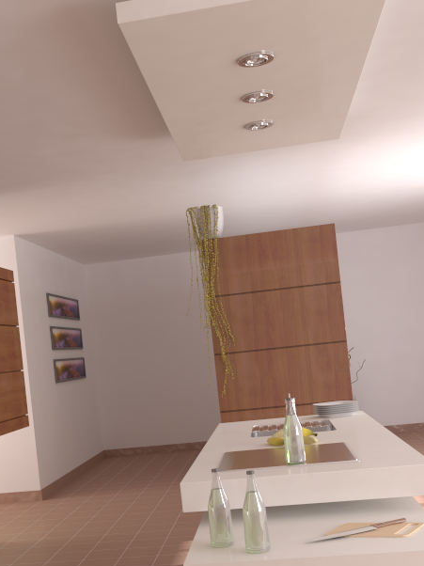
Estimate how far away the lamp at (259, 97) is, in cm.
379.0
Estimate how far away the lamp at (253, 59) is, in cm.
329.2
